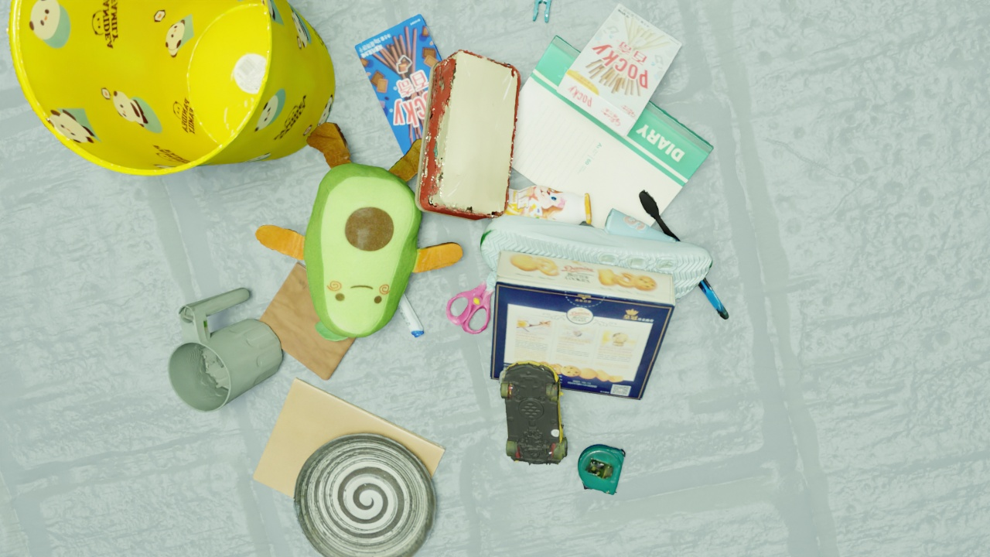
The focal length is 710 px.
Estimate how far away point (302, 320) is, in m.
0.855
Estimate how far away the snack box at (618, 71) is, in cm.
74.3
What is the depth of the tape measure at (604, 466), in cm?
85.4
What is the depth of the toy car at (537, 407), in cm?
82.0
